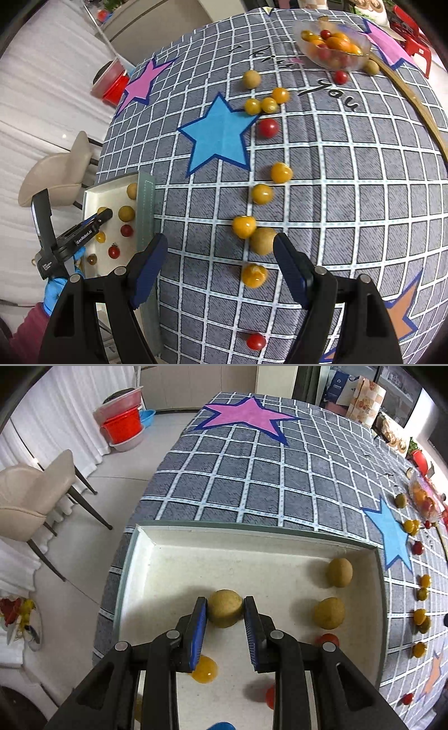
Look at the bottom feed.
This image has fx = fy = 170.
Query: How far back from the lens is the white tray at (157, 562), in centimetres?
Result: 14.2 centimetres
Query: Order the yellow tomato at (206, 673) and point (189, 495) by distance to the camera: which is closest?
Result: the yellow tomato at (206, 673)
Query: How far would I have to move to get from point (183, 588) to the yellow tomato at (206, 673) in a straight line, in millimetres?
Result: 68 millimetres
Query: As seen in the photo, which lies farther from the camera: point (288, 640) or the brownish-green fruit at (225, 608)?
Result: the brownish-green fruit at (225, 608)
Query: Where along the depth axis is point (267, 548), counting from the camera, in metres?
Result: 0.139 metres
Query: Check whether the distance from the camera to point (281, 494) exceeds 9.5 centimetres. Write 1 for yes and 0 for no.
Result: 1
